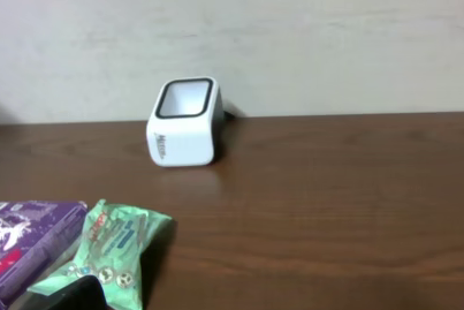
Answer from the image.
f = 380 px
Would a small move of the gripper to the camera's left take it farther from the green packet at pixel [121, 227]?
No.

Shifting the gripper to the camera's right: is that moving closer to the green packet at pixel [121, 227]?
No.

